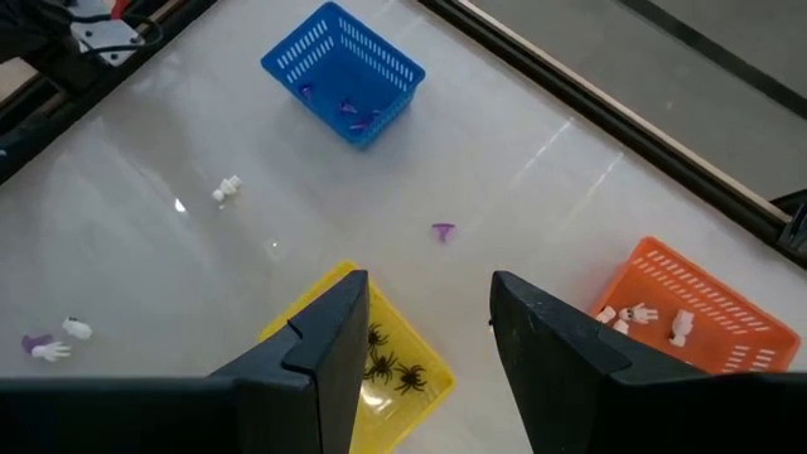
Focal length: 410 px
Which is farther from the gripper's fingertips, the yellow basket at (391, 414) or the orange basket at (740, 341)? orange basket
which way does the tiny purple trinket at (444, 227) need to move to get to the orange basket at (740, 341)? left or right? right
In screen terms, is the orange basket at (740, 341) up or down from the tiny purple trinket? down
